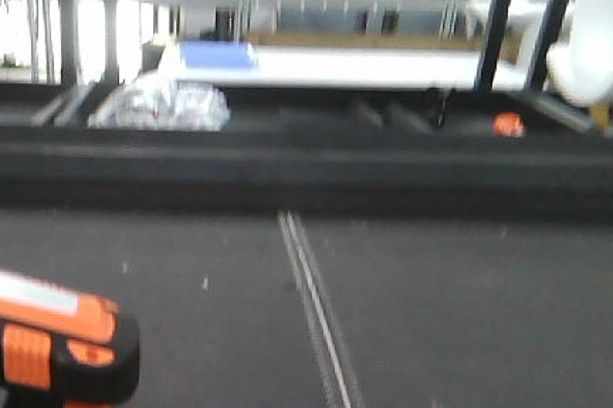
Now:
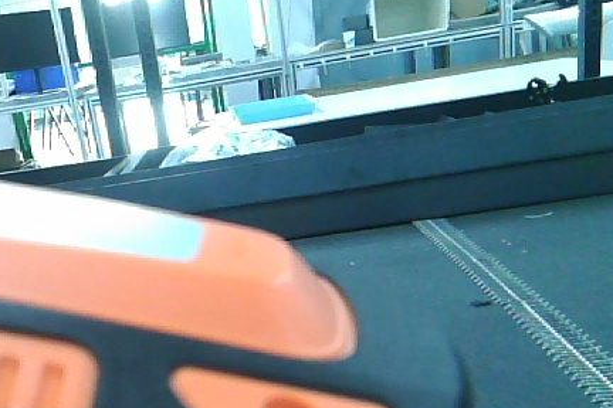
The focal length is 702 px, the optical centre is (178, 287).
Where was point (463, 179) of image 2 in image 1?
[316, 190]
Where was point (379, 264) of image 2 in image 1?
[242, 245]
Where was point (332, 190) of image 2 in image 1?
[225, 182]
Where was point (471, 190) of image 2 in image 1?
[320, 198]
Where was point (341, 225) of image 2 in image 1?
[227, 208]
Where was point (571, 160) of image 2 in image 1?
[389, 190]
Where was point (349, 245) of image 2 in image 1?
[228, 225]
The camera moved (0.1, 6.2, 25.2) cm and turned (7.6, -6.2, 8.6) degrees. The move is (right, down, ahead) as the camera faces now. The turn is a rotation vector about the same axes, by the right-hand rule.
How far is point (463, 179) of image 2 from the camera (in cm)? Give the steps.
Match in image 1: (316, 190)
Lens distortion: small
With the camera's turn undone = (316, 190) rotated by (-7.6, 6.2, -8.6) degrees = (385, 257)
Disparity in x = 385 - 463 = -78 px
Pixels from centre = 385 - 178 = 207 px
Depth = (focal length · move right - pixels from centre · move ahead) / disparity = (702 · 0.1 - 207 · 25.2) / (-78) = (70.2 - 5216.4) / (-78) = -5146.2 / (-78) = 66.0 cm
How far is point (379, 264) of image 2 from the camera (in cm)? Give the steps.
Match in image 1: (242, 245)
Lens distortion: small
With the camera's turn undone = (242, 245) rotated by (-7.6, 6.2, -8.6) degrees = (319, 323)
Disparity in x = 319 - 379 = -60 px
Pixels from centre = 319 - 178 = 141 px
Depth = (focal length · move right - pixels from centre · move ahead) / disparity = (702 · 0.1 - 141 · 25.2) / (-60) = (70.2 - 3553.2) / (-60) = -3483 / (-60) = 58.0 cm
